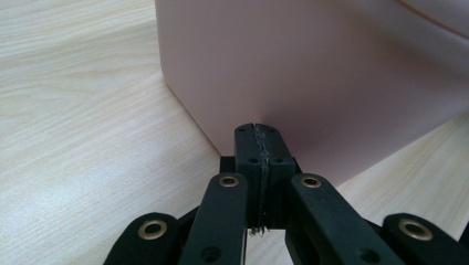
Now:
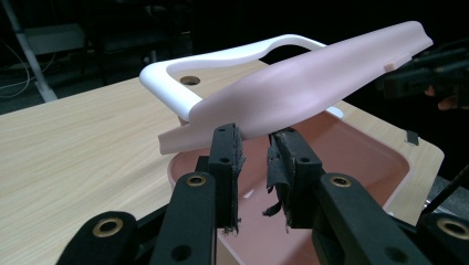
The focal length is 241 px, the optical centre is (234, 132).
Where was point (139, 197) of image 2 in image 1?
[126, 32]
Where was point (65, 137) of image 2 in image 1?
out of view
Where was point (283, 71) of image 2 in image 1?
moved
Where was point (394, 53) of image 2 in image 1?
out of view
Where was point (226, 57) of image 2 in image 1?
out of view
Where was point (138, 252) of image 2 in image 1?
on the gripper
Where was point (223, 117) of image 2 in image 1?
moved
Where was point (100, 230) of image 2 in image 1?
on the gripper
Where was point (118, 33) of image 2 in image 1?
out of view
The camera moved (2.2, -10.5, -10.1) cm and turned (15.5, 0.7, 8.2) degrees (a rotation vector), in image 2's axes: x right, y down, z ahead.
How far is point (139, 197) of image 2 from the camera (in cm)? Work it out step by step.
In image 1: (126, 32)
Lens distortion: small
Corrected for the turn = (126, 32) rotated by (-15.5, -0.7, -8.2) degrees = (121, 117)
Disparity in y = 117 - 197 = -80 px
Pixels from centre = 117 - 132 = -15 px
Depth = (focal length · move down - pixels from centre · move ahead) / disparity = (241 · (-10.5) - (-15) · (-10.1)) / (-80) = (-2530.5 - 151.5) / (-80) = -2682 / (-80) = 33.5 cm
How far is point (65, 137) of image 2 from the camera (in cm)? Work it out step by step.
In image 1: out of view, so can't triangulate
Depth by eye ≈ 40.2 cm
